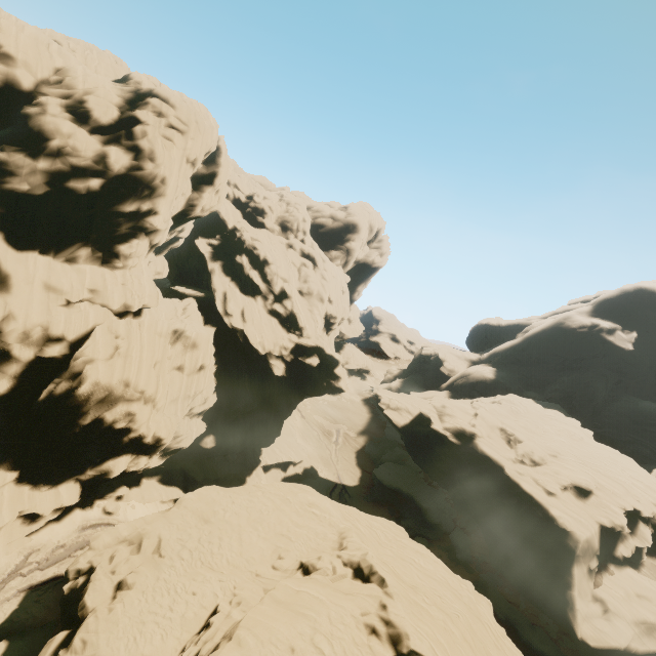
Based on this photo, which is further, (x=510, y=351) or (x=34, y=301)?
(x=510, y=351)

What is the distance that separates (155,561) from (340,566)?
1092 cm

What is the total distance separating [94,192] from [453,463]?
49.3m

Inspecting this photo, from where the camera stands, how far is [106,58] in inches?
1719

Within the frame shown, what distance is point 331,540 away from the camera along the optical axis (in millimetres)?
21844

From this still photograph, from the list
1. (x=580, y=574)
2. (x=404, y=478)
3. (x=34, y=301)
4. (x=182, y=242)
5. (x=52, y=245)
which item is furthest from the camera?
(x=404, y=478)

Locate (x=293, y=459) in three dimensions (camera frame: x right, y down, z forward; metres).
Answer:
(-5.44, 20.86, 51.94)

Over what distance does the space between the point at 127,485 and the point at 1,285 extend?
22.1 metres

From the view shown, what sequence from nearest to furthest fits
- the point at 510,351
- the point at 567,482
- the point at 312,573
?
the point at 312,573, the point at 567,482, the point at 510,351

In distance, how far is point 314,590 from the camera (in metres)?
15.5

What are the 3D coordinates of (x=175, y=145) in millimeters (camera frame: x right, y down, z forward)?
(-13675, -16438, 29469)

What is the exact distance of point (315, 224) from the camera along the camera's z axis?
71.9 meters

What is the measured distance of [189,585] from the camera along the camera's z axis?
1766cm

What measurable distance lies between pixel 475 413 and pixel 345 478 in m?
26.0

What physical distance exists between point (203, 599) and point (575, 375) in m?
70.4

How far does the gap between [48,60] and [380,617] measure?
1807 inches

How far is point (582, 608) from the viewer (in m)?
29.7

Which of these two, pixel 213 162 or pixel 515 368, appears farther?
pixel 515 368

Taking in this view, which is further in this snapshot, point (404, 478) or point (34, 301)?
point (404, 478)

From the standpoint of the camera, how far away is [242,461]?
150 feet

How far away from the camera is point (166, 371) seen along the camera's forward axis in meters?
31.4

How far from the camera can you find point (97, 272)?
27297 mm

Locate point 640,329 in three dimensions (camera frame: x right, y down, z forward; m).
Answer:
(61.44, 0.30, 64.56)
